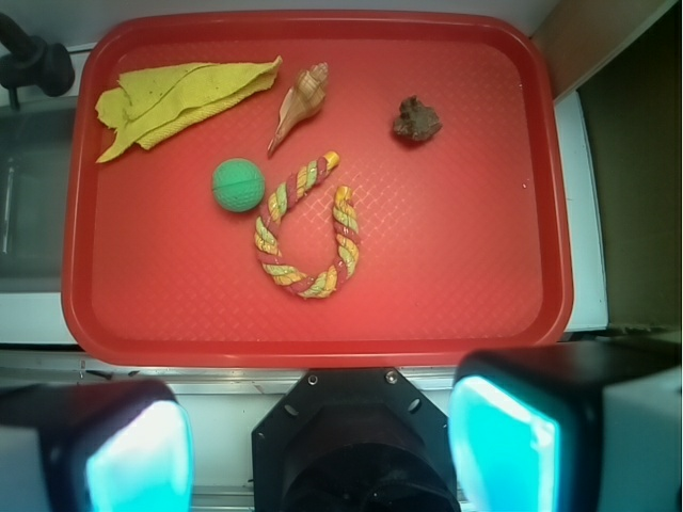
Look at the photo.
How far back from the lens is the shell at pixel (300, 104)? Answer: Approximately 0.277 m.
Find the depth of pixel (183, 312). Answer: Approximately 0.286 m.
I'd like the distance from the camera to pixel (590, 318). Answer: Approximately 0.300 m.
dist pixel (179, 264) to the shell at pixel (300, 104)? Answer: Approximately 0.163 m.
